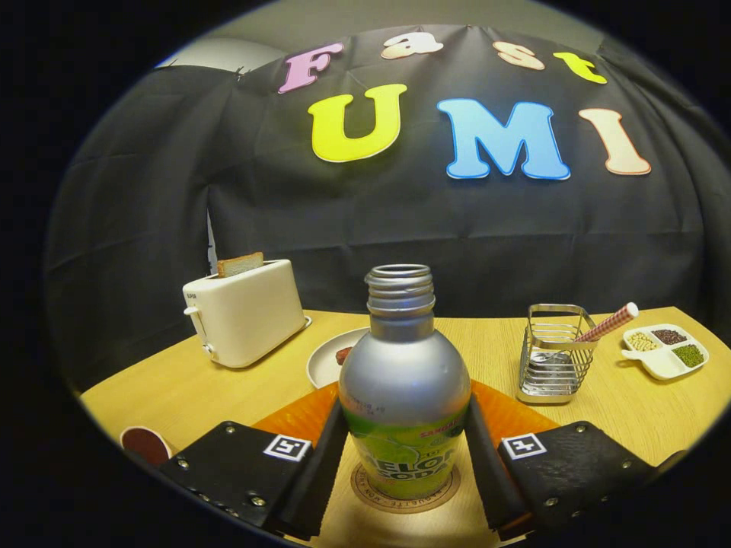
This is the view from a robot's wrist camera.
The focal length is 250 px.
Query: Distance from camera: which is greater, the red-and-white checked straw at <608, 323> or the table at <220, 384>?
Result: The table.
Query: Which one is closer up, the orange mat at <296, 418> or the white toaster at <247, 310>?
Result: The orange mat.
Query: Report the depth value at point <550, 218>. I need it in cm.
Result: 45.1 cm.
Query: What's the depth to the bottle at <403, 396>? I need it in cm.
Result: 8.7 cm.
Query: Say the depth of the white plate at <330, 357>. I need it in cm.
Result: 34.5 cm.
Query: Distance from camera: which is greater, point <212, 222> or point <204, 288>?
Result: Point <212, 222>.
